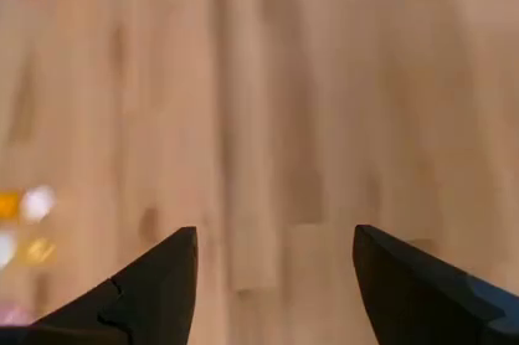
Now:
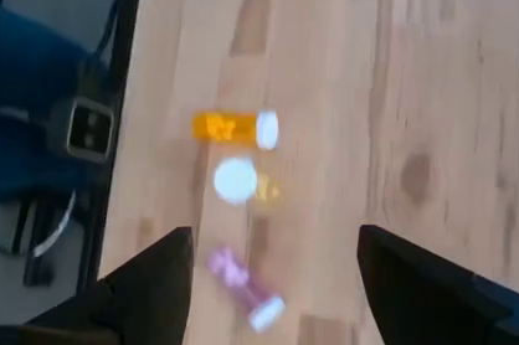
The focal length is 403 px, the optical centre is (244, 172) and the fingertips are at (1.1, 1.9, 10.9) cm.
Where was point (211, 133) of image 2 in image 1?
out of view
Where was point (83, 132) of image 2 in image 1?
out of view
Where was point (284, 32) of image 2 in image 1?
[49, 123]
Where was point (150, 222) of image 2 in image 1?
out of view
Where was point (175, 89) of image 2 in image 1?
out of view
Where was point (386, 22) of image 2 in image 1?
[120, 112]
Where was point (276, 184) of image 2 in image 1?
[52, 243]
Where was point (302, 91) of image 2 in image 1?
[65, 168]
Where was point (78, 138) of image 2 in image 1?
out of view
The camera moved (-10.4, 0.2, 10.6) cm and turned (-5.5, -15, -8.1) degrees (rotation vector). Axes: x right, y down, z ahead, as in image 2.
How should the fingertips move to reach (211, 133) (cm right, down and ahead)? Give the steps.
In image 1: out of view, so can't triangulate
Estimated depth ≈ 31.1 cm
Right of the camera = (x - centre x) × depth / focal length = (211 - 244) × 31.1 / 403 = -2.5 cm
Down from the camera = (y - centre y) × depth / focal length = (133 - 172) × 31.1 / 403 = -3.0 cm
Offset = (right, down, depth) - fingertips = (-2.5, -3.0, 31.1) - (1.1, 1.9, 10.9) = (-3.6, -4.9, 20.2) cm
Between the fingers? no
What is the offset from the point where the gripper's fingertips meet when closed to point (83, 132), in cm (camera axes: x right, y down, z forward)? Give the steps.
In image 1: out of view, so can't triangulate
Estimated depth ≈ 32.3 cm
Right of the camera = (x - centre x) × depth / focal length = (83 - 244) × 32.3 / 403 = -12.9 cm
Down from the camera = (y - centre y) × depth / focal length = (132 - 172) × 32.3 / 403 = -3.2 cm
Offset = (right, down, depth) - fingertips = (-12.9, -3.2, 32.3) - (1.1, 1.9, 10.9) = (-14.0, -5.1, 21.4) cm
Between the fingers? no
